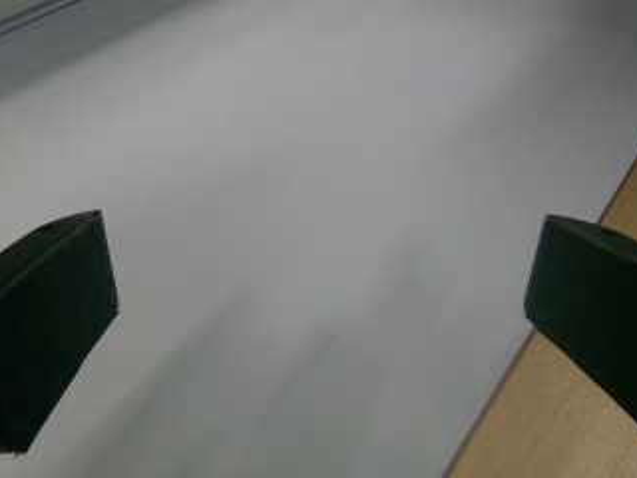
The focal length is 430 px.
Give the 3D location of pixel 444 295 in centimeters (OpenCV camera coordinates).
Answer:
(4.1, 1.9, 14.4)

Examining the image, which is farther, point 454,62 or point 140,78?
point 454,62

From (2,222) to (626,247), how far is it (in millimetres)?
172

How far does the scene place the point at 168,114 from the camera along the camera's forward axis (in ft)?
0.573

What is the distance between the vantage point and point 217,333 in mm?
128

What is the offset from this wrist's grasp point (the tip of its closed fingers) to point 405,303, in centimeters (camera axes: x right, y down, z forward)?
(2.5, 1.9, 2.9)

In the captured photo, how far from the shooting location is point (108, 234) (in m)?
0.142

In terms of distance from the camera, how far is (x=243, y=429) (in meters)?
0.115

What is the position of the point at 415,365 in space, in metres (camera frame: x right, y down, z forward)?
(0.028, 0.038, 0.130)

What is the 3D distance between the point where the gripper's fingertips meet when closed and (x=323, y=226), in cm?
4.2

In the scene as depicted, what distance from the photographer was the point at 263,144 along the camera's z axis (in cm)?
17.1

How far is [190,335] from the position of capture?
0.415 ft

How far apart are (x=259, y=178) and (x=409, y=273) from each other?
0.064m

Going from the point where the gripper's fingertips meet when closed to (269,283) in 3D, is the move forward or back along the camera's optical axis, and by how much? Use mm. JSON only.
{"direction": "forward", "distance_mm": 27}

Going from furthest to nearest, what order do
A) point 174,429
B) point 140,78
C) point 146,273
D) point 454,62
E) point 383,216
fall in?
1. point 454,62
2. point 140,78
3. point 383,216
4. point 146,273
5. point 174,429

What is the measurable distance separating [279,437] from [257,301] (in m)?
0.040

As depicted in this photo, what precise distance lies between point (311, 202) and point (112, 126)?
87mm

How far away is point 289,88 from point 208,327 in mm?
113

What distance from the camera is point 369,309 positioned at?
13.8 cm

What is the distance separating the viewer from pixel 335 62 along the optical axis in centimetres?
20.2

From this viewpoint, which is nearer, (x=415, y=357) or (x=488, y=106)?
(x=415, y=357)

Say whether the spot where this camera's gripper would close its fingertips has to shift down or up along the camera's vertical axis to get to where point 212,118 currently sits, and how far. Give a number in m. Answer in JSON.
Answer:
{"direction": "up", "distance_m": 0.052}

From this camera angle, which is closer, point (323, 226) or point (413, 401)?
point (413, 401)

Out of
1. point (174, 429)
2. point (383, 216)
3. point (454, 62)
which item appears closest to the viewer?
point (174, 429)

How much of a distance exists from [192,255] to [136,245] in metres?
0.019

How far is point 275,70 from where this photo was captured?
0.642ft

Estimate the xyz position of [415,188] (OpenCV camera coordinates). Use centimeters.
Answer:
(3.6, -1.9, 16.7)
